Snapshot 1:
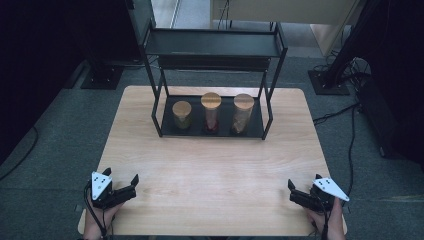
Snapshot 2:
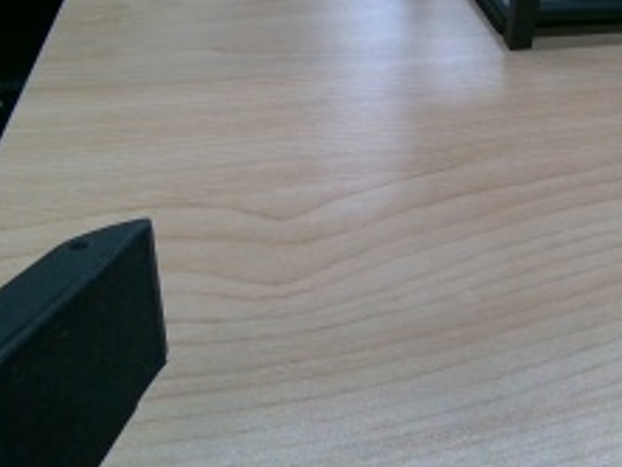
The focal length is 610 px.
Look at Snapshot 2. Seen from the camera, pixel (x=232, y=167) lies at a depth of 20.4 centimetres.
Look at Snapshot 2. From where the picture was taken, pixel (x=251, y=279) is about 16.8 centimetres away.
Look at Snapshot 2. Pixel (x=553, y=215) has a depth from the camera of 17.6 centimetres.
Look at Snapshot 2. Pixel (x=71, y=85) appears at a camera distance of 24.7 centimetres.
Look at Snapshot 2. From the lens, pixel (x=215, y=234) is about 18.2 centimetres away.
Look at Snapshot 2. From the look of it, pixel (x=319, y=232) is 17.9 centimetres from the camera.
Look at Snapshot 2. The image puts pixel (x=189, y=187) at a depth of 19.8 centimetres.
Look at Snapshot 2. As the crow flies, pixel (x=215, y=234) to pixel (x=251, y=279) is 2.2 centimetres.
